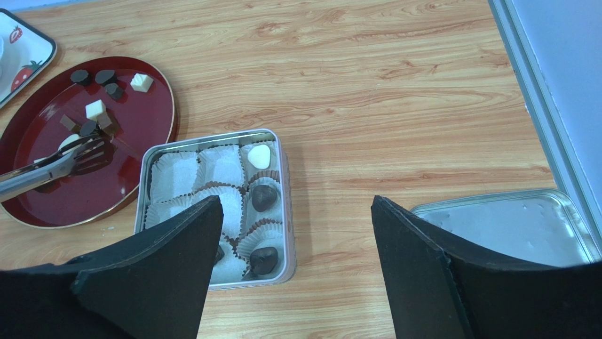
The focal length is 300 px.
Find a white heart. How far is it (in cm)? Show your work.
Position in the image: (260, 153)
Edge pixels: (259, 145), (259, 168)
Apparent span = 168 − 145 = 23 px
Real span ≈ 3.2 cm
Distance from the camera = focal length × real span ÷ apparent span = 300 × 3.2 ÷ 23 = 41.7 cm
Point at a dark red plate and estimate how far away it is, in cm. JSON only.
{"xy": [91, 196], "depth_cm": 44.6}
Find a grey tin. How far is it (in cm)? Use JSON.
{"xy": [247, 137], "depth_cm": 40.1}
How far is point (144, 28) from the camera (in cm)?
57.7
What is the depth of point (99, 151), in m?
0.46
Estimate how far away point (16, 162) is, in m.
0.49
